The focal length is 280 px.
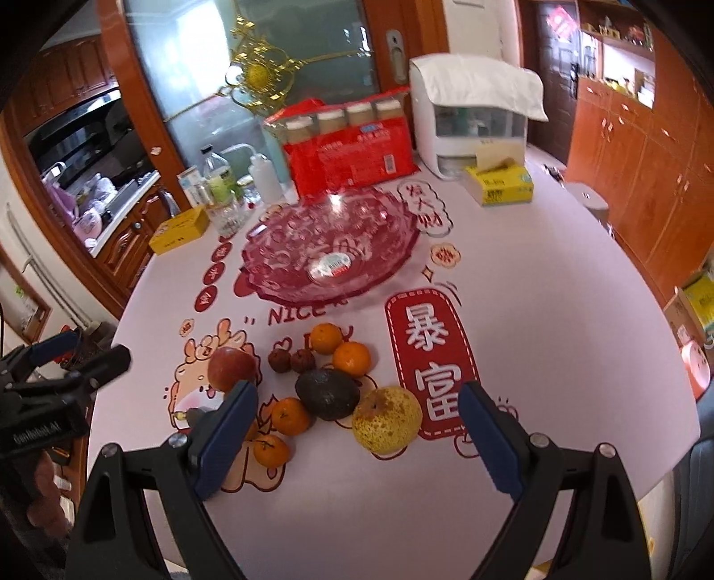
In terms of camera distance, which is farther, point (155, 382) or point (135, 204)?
point (135, 204)

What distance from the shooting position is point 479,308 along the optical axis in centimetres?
35.3

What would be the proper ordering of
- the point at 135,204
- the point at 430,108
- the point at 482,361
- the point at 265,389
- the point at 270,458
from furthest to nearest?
the point at 135,204, the point at 430,108, the point at 265,389, the point at 482,361, the point at 270,458

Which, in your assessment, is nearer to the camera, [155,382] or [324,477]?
[324,477]

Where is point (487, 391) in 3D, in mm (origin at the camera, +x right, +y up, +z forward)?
(152, -99, 284)

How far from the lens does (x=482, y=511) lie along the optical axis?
203mm

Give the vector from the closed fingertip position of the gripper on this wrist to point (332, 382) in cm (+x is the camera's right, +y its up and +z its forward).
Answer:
(-2.8, -4.2, 14.9)

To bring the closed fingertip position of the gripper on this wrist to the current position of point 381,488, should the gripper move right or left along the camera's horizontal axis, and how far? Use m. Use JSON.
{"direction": "right", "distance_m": 0.023}

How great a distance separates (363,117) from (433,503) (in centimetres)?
66.2

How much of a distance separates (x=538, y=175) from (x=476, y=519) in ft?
2.501

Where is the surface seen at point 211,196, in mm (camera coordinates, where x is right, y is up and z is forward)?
(-404, 304, 629)

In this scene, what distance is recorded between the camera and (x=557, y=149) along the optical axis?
198.0cm

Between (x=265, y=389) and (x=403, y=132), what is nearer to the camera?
(x=265, y=389)

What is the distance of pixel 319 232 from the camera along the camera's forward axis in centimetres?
49.4

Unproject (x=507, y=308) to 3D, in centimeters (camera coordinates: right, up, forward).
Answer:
(21.1, -0.1, 34.5)

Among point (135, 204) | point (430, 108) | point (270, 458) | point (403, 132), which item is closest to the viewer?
point (270, 458)

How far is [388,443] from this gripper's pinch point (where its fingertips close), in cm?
13.7

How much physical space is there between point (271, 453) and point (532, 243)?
1.683 feet

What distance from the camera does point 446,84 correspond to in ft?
1.205

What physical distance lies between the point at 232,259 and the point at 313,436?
1.309 feet

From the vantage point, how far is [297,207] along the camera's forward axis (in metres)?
0.475

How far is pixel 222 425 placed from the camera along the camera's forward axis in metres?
0.081

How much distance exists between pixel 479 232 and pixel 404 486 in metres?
0.420

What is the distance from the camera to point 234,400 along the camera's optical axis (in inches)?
3.75

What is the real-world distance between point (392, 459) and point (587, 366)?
0.939 feet

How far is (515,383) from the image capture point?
280 millimetres

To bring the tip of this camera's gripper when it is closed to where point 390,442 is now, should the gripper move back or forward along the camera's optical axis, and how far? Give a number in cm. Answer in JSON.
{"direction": "forward", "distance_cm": 10.0}
